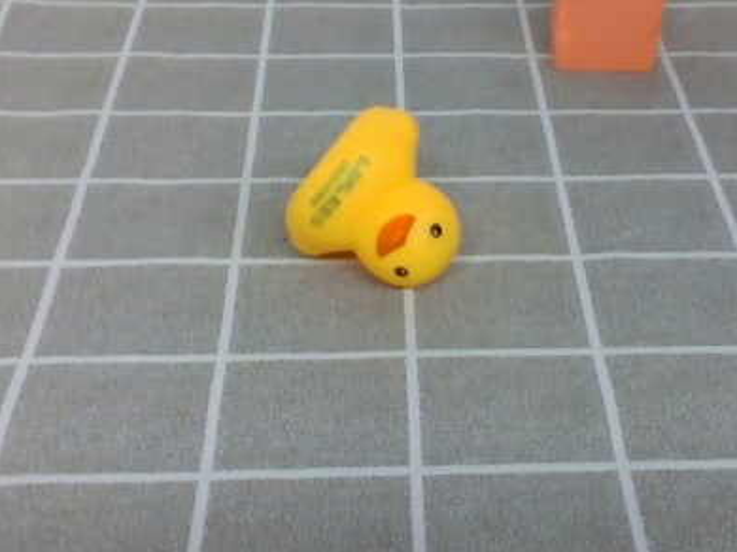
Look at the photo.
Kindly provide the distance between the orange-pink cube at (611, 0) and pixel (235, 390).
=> Just about 19.7 cm.
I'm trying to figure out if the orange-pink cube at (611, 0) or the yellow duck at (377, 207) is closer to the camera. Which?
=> The yellow duck, I think.
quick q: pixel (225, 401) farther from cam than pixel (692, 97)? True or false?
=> False
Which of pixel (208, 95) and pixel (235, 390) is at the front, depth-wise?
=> Pixel (235, 390), it seems.
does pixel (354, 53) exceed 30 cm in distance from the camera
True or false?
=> True
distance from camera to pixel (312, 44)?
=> Somewhere near 43.0 cm.
